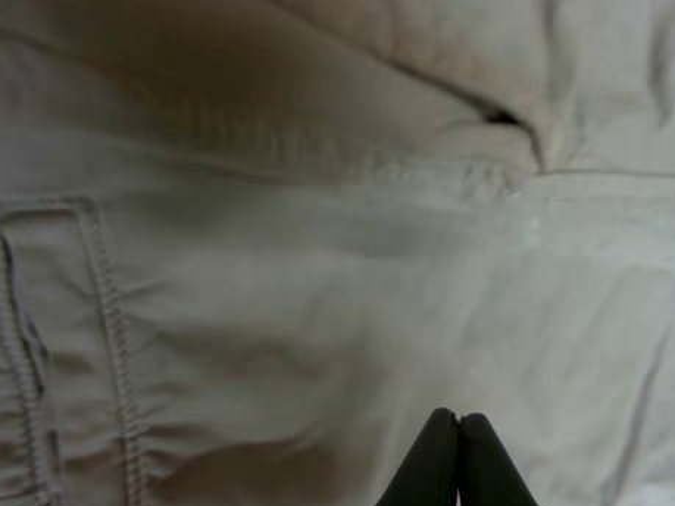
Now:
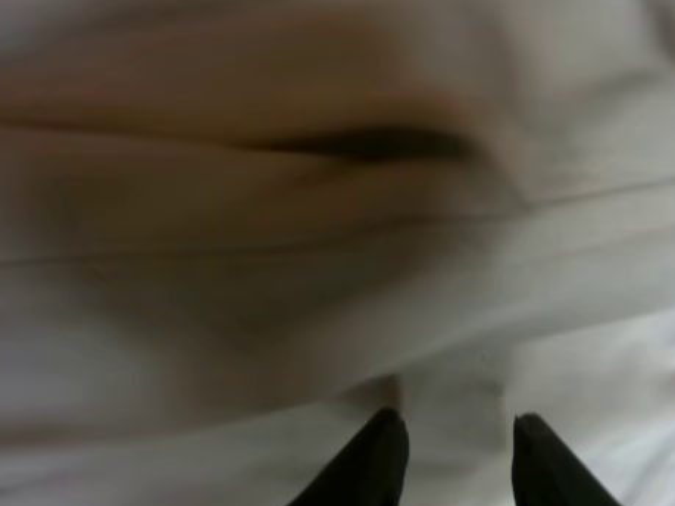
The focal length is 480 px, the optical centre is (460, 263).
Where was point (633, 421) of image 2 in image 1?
[663, 226]
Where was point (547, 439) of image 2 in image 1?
on the gripper
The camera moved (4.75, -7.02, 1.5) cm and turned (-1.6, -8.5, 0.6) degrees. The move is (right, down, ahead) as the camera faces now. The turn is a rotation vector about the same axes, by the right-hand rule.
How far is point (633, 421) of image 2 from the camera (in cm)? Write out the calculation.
In image 1: (663, 226)
Lens distortion: small
Corrected for the turn = (663, 226) rotated by (1.6, 8.5, -0.6) degrees = (753, 206)
Disparity in y = 206 - 421 = -215 px
Pixels from centre = 206 - 263 = -57 px
Depth = (focal length * move down - pixels from centre * move ahead) / disparity = (480 * (-7.02) - (-57) * 1.5) / (-215) = (-3369.6 - (-85.5)) / (-215) = -3284.1 / (-215) = 15.3 cm
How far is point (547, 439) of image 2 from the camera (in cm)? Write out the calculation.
In image 1: it moves with the camera, so can't triangulate
Depth: about 7.9 cm
